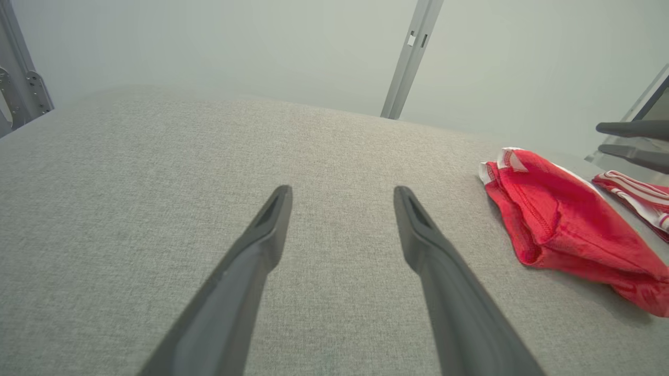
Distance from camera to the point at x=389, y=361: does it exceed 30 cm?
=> No
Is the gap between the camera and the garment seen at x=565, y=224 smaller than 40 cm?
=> Yes
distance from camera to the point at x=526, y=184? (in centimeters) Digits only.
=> 27.2
